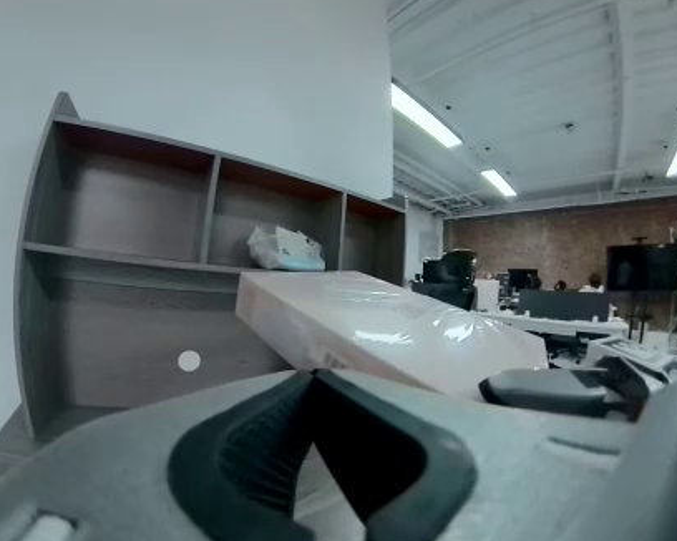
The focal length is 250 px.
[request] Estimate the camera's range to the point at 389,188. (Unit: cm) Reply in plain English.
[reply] Seen from the camera, the point at 389,188 lies at a depth of 89.3 centimetres.
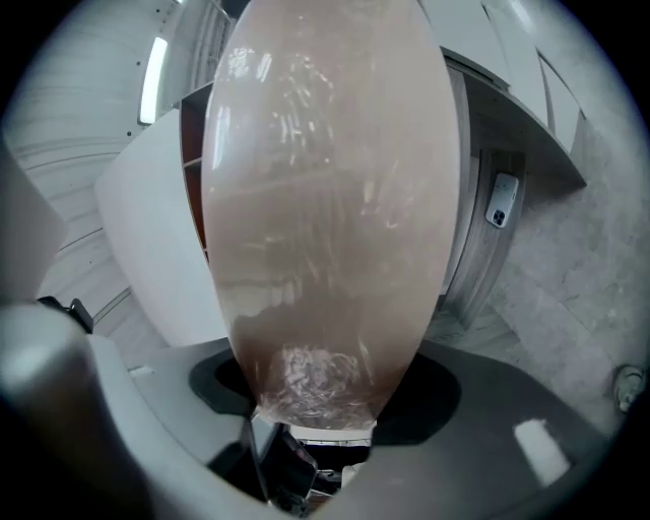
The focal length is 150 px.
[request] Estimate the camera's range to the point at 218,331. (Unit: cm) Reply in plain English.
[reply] Seen from the camera, the point at 218,331 lies at a depth of 91.5 centimetres.
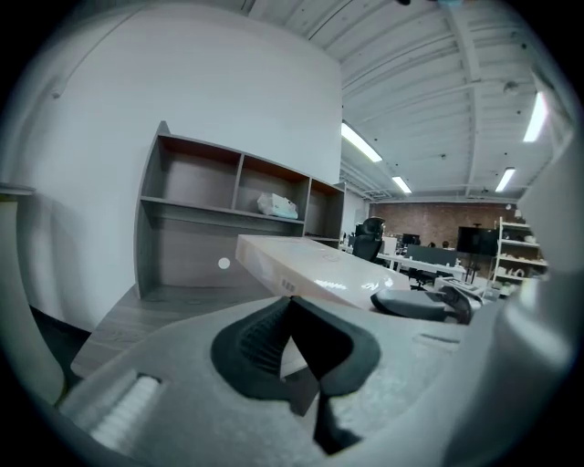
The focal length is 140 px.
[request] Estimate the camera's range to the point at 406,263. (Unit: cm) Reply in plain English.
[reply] Seen from the camera, the point at 406,263 lies at a depth of 182.9 centimetres.
